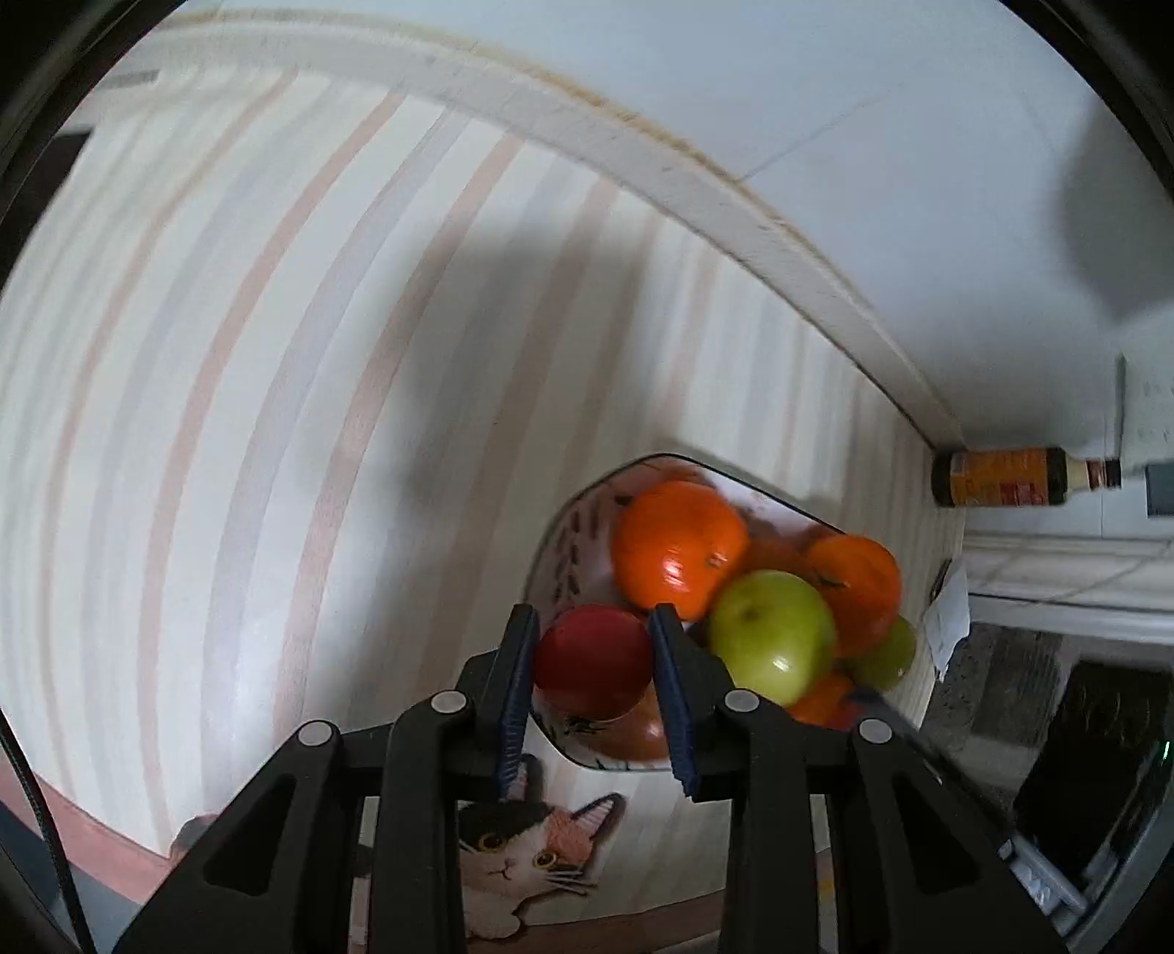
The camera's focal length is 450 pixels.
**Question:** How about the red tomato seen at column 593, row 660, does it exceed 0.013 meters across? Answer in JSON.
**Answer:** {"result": true}

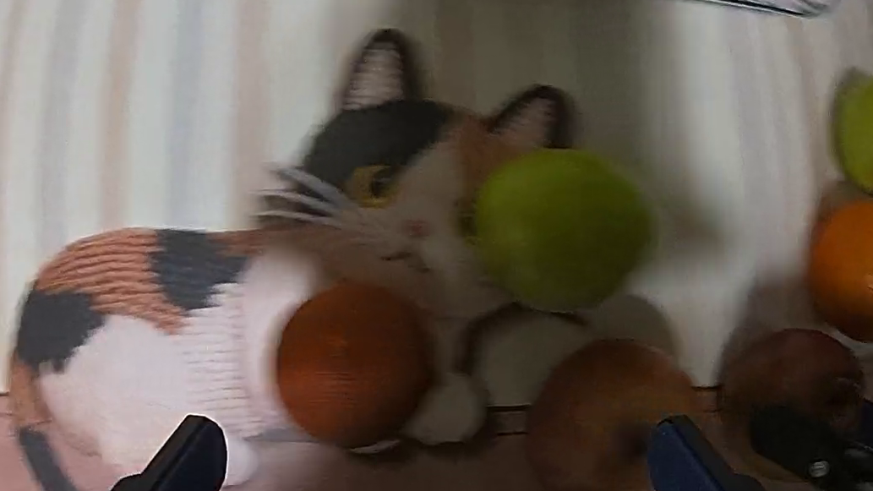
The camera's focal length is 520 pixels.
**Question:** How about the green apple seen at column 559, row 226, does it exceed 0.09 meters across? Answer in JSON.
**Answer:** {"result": false}

